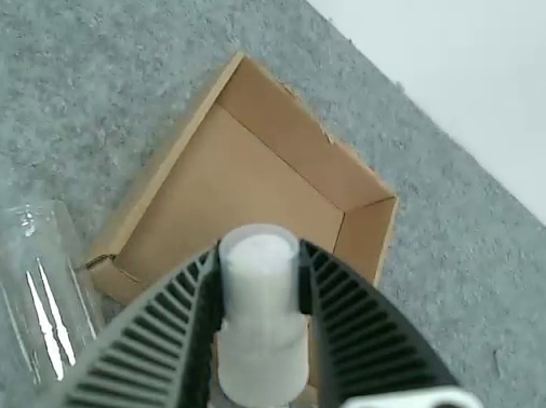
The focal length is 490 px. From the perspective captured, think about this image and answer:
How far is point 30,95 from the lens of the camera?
0.880ft

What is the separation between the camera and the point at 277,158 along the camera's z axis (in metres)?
0.38

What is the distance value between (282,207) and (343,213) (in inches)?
2.66

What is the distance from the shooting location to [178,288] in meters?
0.11

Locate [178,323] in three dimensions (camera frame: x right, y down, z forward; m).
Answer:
(-0.019, 0.024, 0.101)

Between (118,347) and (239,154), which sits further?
(239,154)

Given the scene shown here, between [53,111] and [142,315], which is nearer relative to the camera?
[142,315]

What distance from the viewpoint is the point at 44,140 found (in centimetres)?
26.6

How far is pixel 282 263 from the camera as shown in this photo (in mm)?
125

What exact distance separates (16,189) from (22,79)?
0.06 meters

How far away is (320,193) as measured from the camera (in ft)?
1.32

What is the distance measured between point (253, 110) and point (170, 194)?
8.9 centimetres

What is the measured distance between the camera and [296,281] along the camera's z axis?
129 millimetres

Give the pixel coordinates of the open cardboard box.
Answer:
(270, 175)

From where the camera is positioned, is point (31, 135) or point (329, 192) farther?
point (329, 192)

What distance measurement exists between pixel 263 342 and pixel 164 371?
0.05 meters

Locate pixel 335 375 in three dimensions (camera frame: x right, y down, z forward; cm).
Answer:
(1.1, 3.0, 8.7)

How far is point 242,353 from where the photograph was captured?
13.6cm
